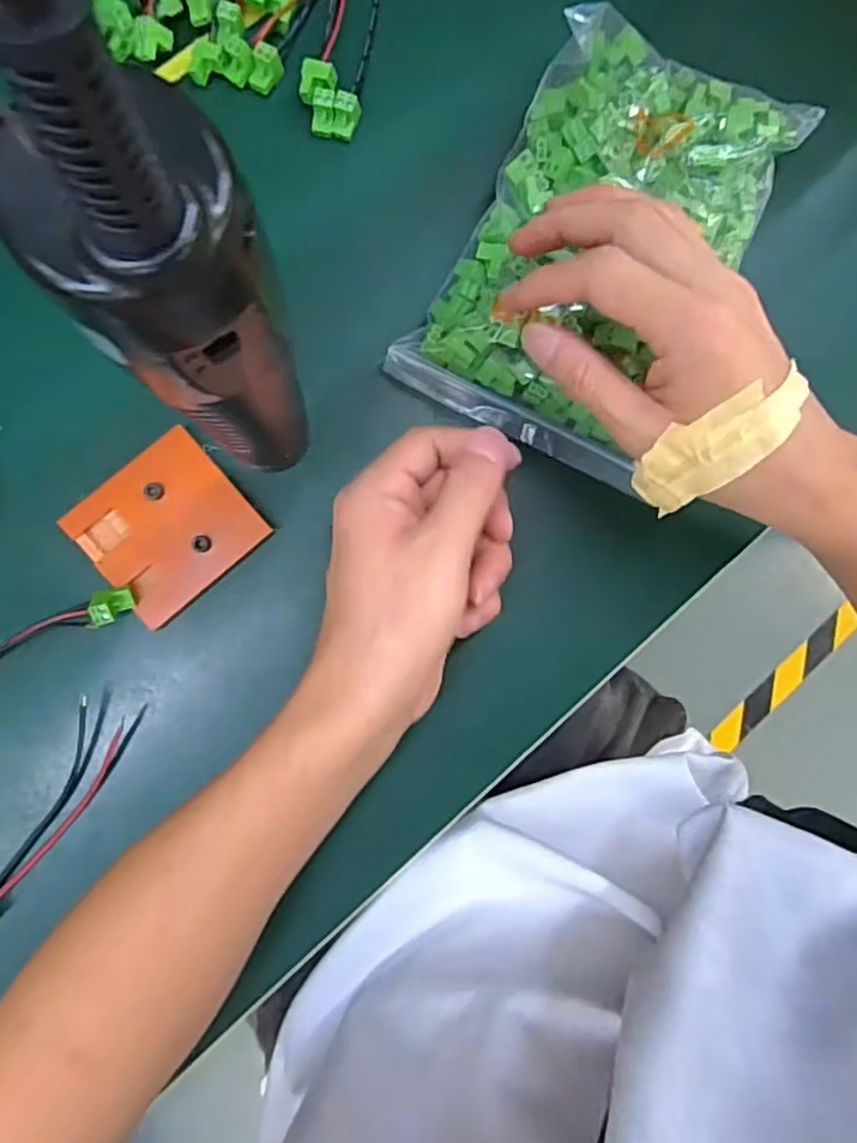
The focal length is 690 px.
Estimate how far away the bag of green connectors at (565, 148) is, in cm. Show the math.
Opposite edges: (699, 69), (512, 441)
True size: about 21.4 cm
Size in pixels = sqrt((699 - 512)^2 + (441 - 69)^2) = 416 px
Distance = focal length * true size / size in pixels = 690 * 21.4 / 416 = 35.5 cm
